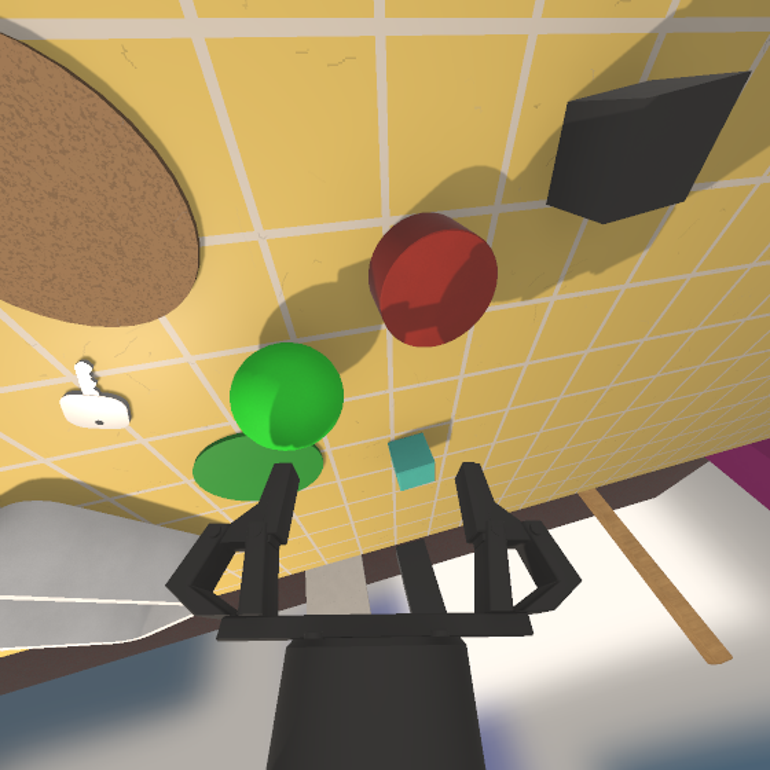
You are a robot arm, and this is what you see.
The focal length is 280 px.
How far is the cylinder at pixel (431, 279) from where the fingertips are?
[1] 35.2 centimetres [2] 9.0 centimetres [3] 22.3 centimetres [4] 14.1 centimetres

2

How far should you strafe to line up with the block at pixel (640, 145)?
[1] 9.4 centimetres to the left [2] 9.4 centimetres to the right

2

State the distance between the gripper fingertips and the cube at pixel (413, 461).
[1] 11.1 centimetres [2] 6.7 centimetres [3] 2.5 centimetres [4] 4.1 centimetres

1

Along the approach vector, what's the offset from the TCP to the key at pixel (94, 403)?
[1] 2.8 centimetres [2] 5.6 centimetres [3] 3.9 centimetres

3

Which is nearer to the fingertips of the gripper, the coaster at pixel (84, 202) or the bin at pixel (84, 571)?
[1] the coaster [2] the bin

1

